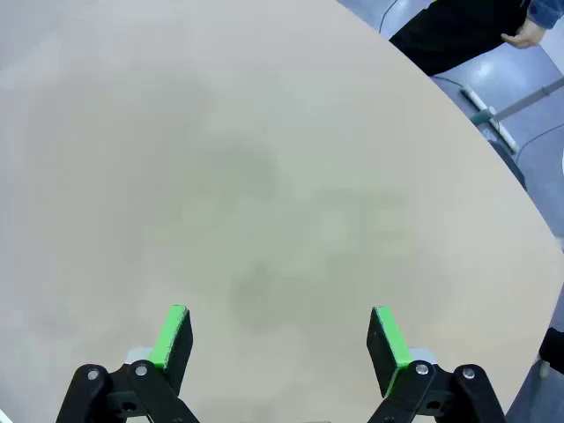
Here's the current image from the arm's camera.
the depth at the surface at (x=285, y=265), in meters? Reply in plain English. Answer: Relative to the camera, the surface at (x=285, y=265) sits at a depth of 0.262 meters.
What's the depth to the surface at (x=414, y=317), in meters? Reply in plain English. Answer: From where the picture was taken, the surface at (x=414, y=317) is about 0.281 meters away.
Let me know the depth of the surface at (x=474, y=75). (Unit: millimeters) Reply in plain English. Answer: In camera coordinates, the surface at (x=474, y=75) has a depth of 1568 millimeters.
